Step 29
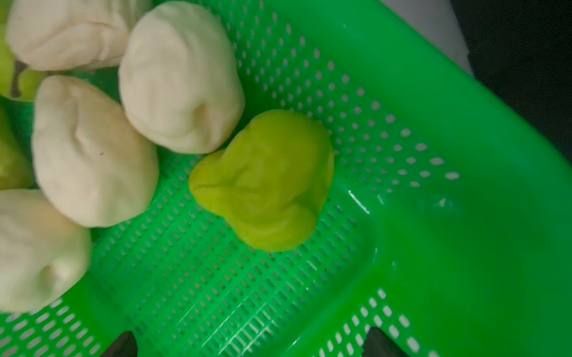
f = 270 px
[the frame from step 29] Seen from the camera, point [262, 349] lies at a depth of 18.5 cm.
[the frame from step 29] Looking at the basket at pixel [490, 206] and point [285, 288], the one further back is point [285, 288].
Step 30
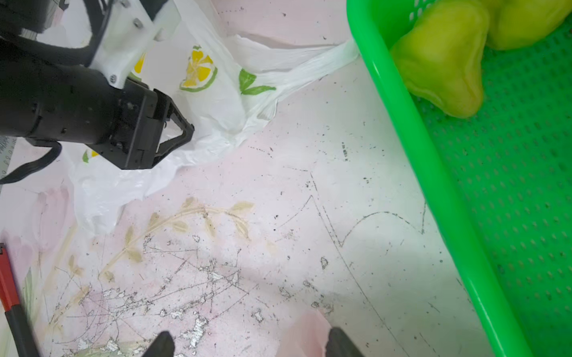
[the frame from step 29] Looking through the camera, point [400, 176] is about 13.8 cm away.
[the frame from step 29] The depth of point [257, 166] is 12.4 cm.
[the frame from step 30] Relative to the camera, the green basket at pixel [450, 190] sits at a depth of 18.0 cm.
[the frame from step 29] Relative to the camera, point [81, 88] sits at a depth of 14.0 cm.
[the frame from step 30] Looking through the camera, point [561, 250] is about 24.2 cm away.
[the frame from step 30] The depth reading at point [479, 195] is 26.1 cm.
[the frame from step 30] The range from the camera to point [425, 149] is 18.7 cm.
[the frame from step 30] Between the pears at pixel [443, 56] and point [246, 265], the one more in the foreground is the pears at pixel [443, 56].
